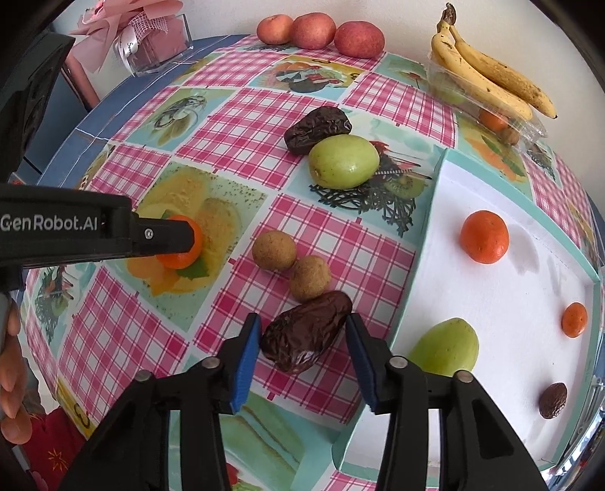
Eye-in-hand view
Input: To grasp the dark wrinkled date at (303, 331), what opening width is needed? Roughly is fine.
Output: 3 cm.
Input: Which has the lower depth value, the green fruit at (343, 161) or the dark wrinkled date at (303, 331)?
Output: The dark wrinkled date.
